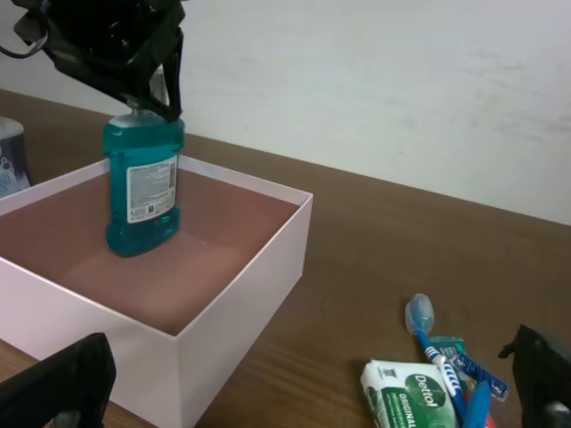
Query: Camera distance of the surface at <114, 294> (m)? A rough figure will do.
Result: 0.34
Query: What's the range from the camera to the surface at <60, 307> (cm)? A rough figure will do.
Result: 22
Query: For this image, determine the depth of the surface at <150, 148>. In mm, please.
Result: 346
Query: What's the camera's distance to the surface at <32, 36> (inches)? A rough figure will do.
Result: 10
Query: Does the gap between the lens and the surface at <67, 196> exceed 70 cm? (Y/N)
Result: N.
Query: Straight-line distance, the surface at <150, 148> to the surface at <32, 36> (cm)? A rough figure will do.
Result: 12
